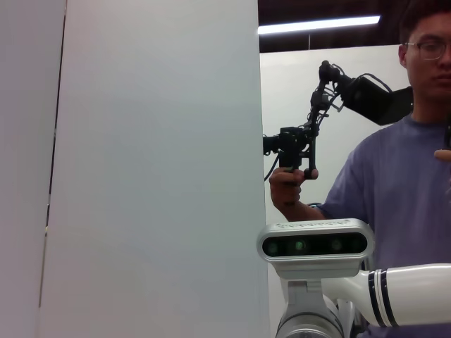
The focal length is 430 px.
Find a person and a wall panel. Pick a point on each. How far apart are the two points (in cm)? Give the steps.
Person: at (394, 183), depth ≈ 101.1 cm
Wall panel: at (155, 169), depth ≈ 81.0 cm
Difference across the image ≈ 53.1 cm
Depth difference = 101.1 - 81.0 = 20.1 cm
Distance = sqrt(difference across the image^2 + depth difference^2) = sqrt(53.1^2 + 20.1^2) = 56.8 cm
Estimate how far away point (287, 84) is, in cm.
388.4
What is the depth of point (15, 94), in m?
0.684
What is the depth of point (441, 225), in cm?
91.0
